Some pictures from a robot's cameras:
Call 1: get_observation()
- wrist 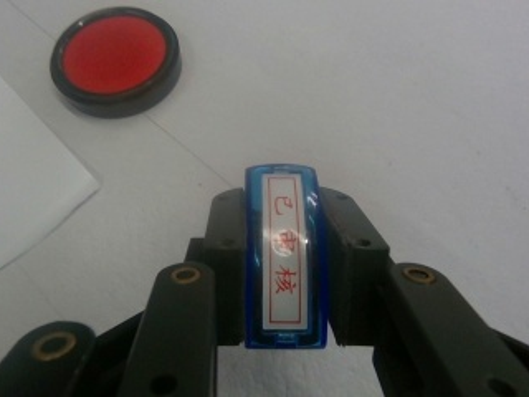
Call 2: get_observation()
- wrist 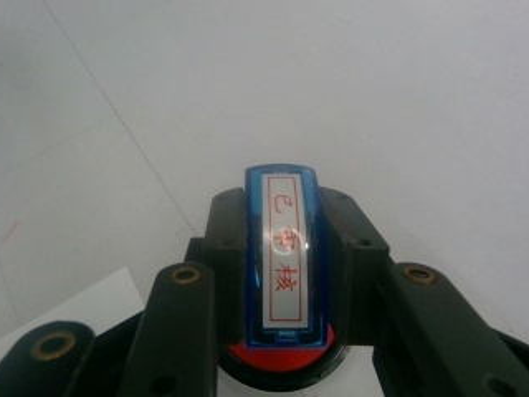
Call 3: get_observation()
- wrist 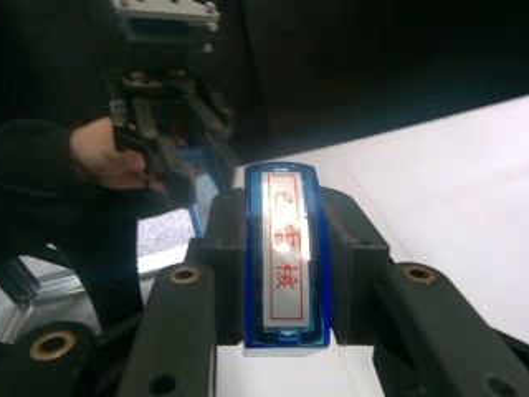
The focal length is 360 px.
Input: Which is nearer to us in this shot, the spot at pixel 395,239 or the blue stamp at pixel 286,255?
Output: blue stamp at pixel 286,255
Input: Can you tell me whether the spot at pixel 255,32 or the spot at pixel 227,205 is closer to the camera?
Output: spot at pixel 227,205
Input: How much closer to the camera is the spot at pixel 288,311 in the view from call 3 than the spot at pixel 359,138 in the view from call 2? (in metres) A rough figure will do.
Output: 0.13
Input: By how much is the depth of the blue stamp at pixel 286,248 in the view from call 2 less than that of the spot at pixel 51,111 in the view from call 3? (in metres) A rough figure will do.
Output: 1.05
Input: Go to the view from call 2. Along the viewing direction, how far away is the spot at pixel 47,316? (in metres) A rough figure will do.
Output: 0.16
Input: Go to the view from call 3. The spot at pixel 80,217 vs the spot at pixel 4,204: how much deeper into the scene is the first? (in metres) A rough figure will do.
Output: 0.05
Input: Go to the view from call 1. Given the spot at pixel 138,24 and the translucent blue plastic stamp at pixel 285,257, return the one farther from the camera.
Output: spot at pixel 138,24
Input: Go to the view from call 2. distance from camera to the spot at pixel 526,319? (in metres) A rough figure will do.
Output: 0.16
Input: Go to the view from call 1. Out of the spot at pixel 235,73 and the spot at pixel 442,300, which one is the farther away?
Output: spot at pixel 235,73
